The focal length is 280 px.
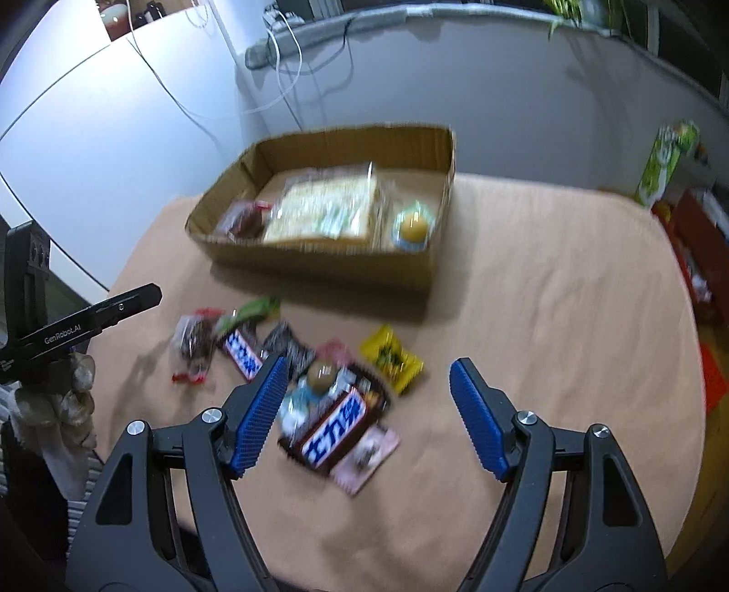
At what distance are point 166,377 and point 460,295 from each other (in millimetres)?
297

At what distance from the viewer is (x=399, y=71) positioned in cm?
49.3

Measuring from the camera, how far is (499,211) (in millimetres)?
251

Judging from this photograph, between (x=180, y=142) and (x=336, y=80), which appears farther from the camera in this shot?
(x=336, y=80)

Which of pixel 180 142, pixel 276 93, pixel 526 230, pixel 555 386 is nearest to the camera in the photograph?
pixel 555 386

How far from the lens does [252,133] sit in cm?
66.3

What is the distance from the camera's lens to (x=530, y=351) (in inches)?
6.92

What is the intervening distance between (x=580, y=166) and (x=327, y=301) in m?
0.736

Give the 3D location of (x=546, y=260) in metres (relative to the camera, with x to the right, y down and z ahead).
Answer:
(0.159, -0.024, 0.211)

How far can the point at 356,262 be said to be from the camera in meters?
0.188

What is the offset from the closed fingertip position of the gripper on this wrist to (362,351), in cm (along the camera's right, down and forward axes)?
(-0.4, 1.1, 7.6)

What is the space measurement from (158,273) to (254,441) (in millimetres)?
372

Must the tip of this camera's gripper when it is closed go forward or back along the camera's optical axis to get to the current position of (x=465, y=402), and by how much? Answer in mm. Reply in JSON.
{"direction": "back", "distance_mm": 35}

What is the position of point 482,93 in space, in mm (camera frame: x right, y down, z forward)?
(260, -436, 480)

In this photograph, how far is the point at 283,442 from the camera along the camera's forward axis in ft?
0.532

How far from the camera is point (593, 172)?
0.519 metres

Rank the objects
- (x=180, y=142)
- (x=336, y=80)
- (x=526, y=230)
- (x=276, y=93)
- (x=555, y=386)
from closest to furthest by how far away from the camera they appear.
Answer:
1. (x=555, y=386)
2. (x=526, y=230)
3. (x=180, y=142)
4. (x=336, y=80)
5. (x=276, y=93)

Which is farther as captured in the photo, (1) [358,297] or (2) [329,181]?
(2) [329,181]

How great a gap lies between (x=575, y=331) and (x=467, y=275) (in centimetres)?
10.3

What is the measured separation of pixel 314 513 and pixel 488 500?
0.382ft

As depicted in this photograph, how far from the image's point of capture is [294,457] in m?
0.158

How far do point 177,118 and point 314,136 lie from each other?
413 millimetres

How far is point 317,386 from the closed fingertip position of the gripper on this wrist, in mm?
74

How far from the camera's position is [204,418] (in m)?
0.068

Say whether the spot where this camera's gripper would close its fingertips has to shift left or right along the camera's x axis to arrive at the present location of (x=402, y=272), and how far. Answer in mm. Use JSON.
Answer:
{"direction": "right", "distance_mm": 23}

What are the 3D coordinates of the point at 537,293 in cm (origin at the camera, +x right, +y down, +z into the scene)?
(13.9, 0.5, 19.8)
